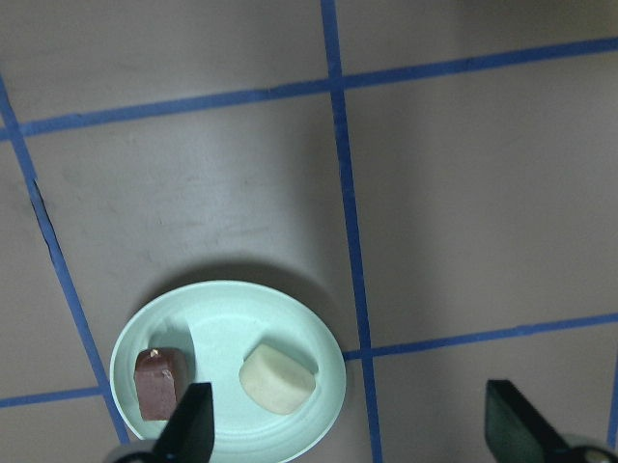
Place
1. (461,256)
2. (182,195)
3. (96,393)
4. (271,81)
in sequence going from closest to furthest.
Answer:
(271,81) → (182,195) → (461,256) → (96,393)

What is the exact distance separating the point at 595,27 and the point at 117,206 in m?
0.382

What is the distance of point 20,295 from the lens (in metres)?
0.373

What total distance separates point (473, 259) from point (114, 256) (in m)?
0.299

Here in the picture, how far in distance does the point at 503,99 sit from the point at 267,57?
178 mm

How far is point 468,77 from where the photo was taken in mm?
329

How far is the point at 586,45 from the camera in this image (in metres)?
0.325

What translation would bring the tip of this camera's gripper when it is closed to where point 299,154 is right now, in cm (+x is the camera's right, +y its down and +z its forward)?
(-2.2, -11.7, 18.3)

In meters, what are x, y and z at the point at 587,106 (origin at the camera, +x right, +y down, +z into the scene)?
(0.210, -0.095, 0.340)

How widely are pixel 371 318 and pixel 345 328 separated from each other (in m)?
0.025

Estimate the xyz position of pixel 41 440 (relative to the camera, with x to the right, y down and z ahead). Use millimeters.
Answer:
(-261, 201, 425)

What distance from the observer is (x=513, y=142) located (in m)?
0.347

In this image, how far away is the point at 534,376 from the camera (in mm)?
423

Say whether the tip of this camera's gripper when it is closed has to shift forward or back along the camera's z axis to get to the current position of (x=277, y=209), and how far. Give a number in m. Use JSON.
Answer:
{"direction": "forward", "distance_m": 0.197}

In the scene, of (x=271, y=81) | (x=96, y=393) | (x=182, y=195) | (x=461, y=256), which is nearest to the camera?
(x=271, y=81)

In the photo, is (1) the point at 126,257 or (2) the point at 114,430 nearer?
(1) the point at 126,257

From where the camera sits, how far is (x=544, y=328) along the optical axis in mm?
406

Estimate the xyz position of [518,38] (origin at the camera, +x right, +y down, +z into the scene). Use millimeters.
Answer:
(148, -139, 322)

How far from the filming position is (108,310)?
381 millimetres

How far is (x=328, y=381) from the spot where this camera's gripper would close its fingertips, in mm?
252

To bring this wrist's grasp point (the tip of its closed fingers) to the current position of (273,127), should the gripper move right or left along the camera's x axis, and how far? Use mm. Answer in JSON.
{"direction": "left", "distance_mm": 41}

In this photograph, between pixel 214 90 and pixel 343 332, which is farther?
pixel 343 332

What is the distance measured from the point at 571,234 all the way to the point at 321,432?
0.278m

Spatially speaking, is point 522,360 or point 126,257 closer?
point 126,257

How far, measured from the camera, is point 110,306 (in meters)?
0.380

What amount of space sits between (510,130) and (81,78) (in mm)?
320

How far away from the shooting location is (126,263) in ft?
1.206
